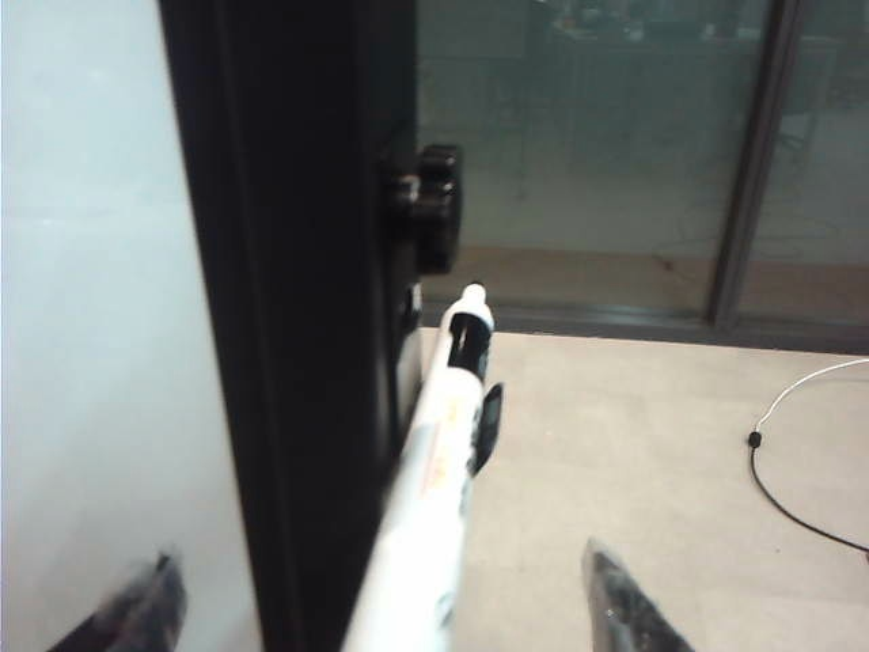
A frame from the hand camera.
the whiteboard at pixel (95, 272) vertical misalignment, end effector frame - Up: 30 millimeters.
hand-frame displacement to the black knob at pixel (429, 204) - Right: 6 millimeters, then up: 49 millimeters, then forward: 27 millimeters.
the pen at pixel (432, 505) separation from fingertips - 12 millimeters.
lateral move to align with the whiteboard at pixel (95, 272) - Left: 56 millimeters.
